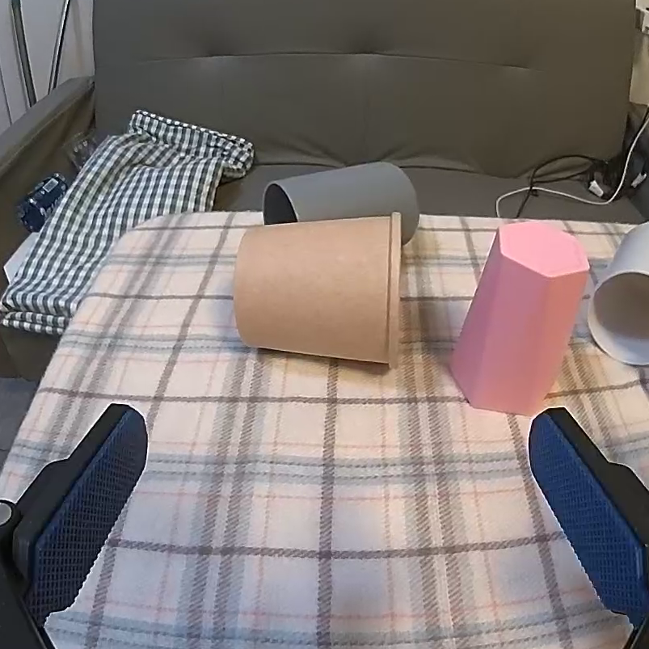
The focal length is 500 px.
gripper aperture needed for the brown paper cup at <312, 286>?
87 millimeters
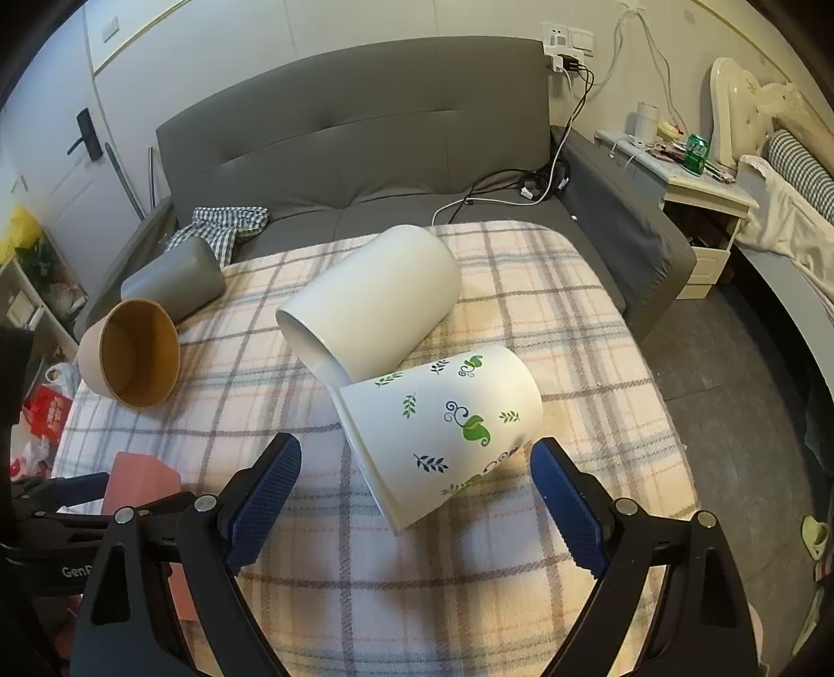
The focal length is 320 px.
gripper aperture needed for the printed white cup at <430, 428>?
53 millimeters
